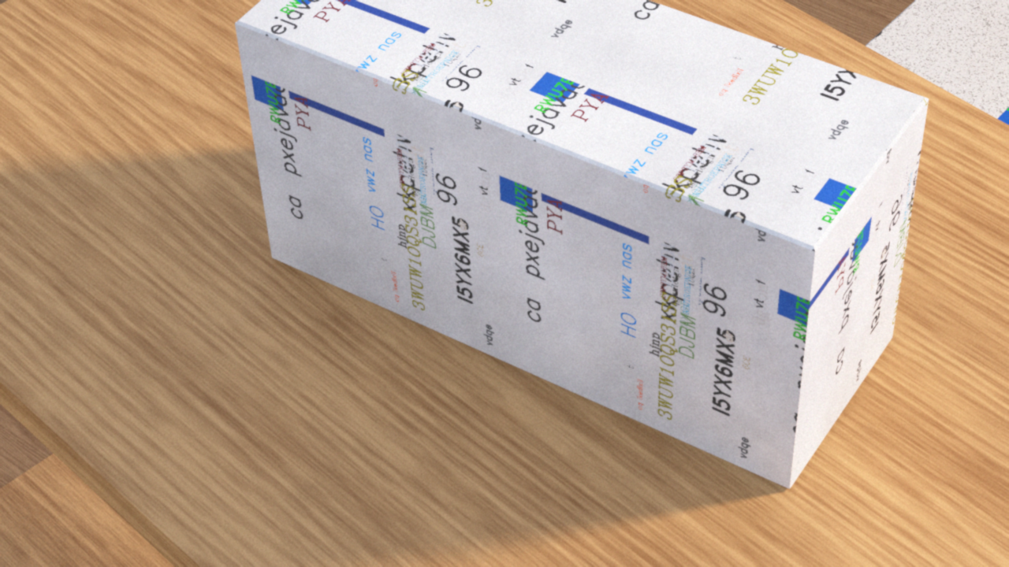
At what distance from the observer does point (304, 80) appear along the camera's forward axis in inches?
22.04

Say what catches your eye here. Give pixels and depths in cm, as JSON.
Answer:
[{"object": "box", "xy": [597, 200], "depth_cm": 52.3}]

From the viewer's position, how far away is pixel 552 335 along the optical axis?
1.873 ft

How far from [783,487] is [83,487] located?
39.3cm

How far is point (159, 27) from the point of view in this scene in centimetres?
71.0

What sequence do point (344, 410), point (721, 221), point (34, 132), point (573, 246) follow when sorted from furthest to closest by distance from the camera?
point (34, 132), point (344, 410), point (573, 246), point (721, 221)

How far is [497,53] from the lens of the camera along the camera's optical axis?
0.547m

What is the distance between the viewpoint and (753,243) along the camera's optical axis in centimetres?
50.1

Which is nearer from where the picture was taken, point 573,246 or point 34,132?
point 573,246

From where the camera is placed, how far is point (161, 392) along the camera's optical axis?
58.9cm

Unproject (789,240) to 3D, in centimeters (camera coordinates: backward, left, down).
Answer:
(-49.3, -6.9, -1.0)

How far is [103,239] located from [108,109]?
6.3 cm

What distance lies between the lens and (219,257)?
0.628m

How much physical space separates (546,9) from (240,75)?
0.165 m

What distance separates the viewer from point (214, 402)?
585 mm

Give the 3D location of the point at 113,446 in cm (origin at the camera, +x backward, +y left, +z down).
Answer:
(-57.5, 11.1, 4.6)

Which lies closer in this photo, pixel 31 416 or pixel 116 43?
pixel 31 416

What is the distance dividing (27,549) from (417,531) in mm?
333
